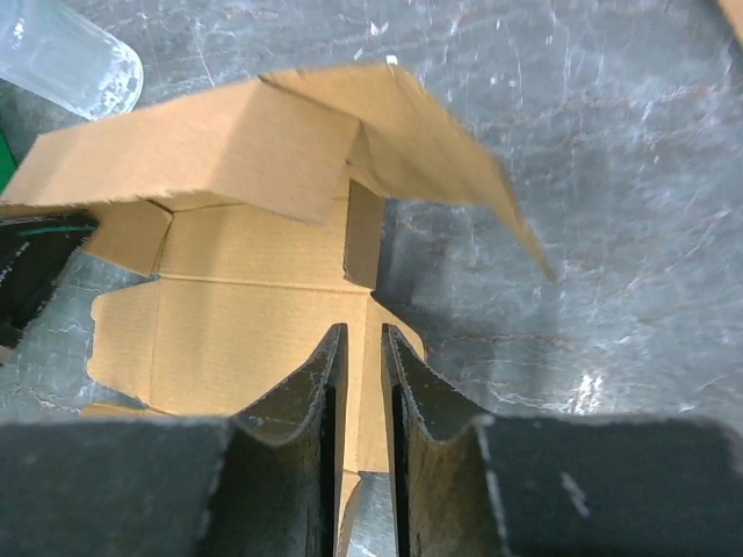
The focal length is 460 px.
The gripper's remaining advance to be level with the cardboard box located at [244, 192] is 3.2 cm.
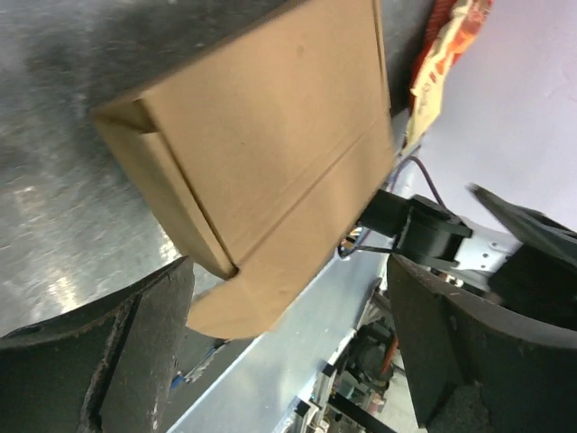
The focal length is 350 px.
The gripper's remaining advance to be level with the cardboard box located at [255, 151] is 5.2 cm.
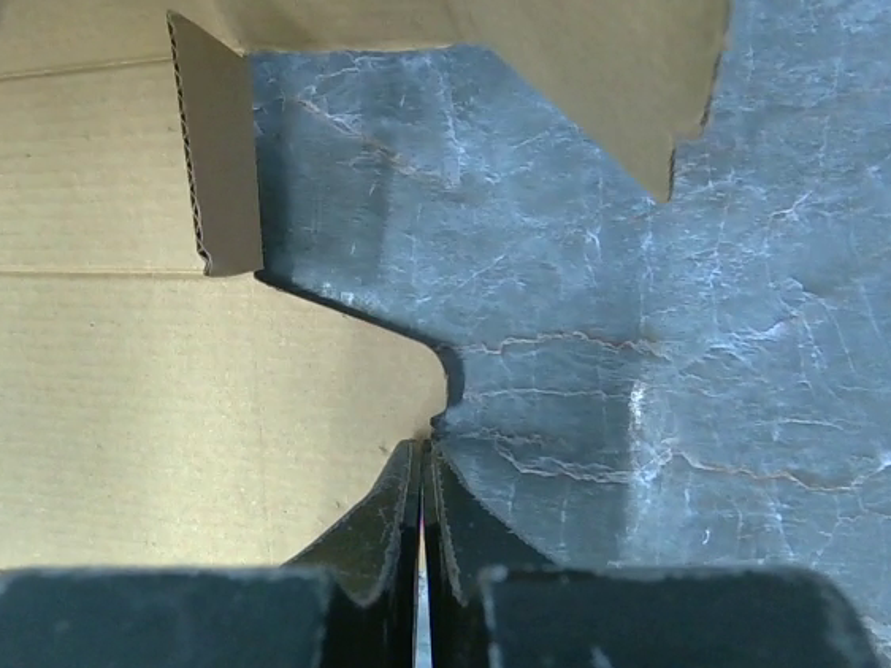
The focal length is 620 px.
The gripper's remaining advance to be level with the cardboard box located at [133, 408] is 2.5 cm.
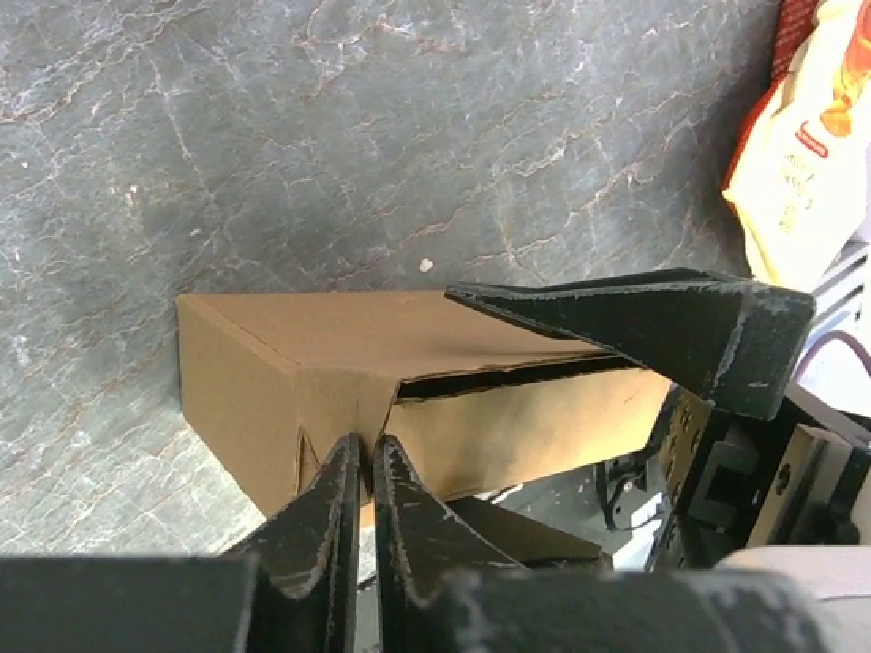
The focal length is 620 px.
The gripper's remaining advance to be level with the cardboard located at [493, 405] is 2.8 cm.
